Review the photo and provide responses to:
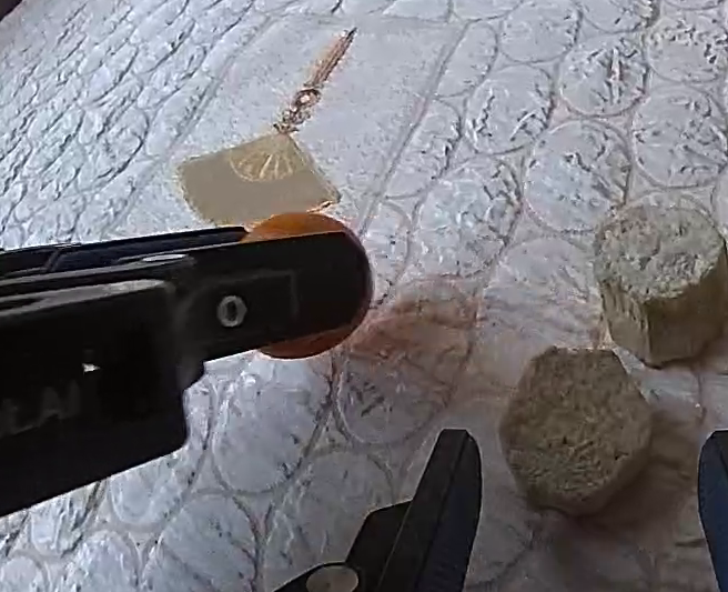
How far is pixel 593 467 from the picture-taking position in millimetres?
119

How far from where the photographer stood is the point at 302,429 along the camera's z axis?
0.541 ft

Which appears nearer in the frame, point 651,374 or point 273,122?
point 651,374

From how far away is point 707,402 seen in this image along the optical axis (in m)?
0.13

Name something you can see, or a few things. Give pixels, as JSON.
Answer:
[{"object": "orange", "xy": [292, 228]}]

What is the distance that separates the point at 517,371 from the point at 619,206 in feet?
0.18

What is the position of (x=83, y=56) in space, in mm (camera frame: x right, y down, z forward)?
(-173, -133, 362)

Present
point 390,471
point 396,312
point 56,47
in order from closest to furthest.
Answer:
point 390,471 → point 396,312 → point 56,47

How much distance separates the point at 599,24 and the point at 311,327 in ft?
0.54

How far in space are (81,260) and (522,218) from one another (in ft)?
0.37

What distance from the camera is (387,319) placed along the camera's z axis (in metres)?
0.17

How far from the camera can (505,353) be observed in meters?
0.16

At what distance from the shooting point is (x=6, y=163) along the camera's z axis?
31.6 cm

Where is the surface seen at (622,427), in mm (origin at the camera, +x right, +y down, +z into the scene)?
(47, 25, 120)

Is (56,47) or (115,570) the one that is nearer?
(115,570)

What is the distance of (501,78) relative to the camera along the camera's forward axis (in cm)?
22.0

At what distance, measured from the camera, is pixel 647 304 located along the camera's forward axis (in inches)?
5.11

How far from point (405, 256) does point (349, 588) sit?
0.12 metres
